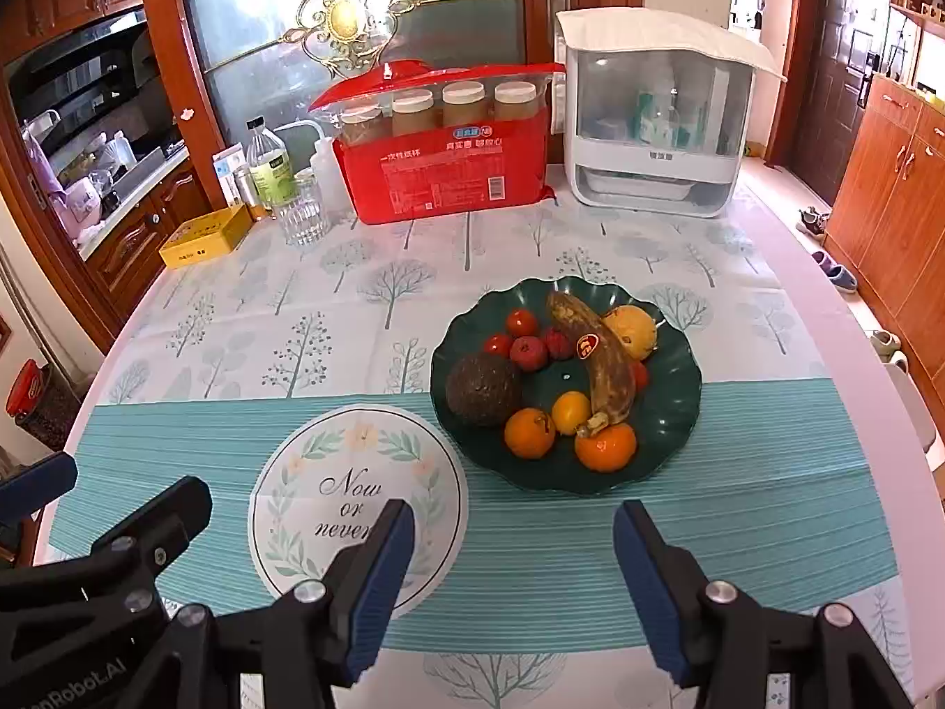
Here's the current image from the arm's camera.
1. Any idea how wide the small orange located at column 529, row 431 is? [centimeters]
about 3.9 cm
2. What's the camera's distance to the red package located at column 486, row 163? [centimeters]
about 51.9 cm
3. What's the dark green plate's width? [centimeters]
about 23.8 cm
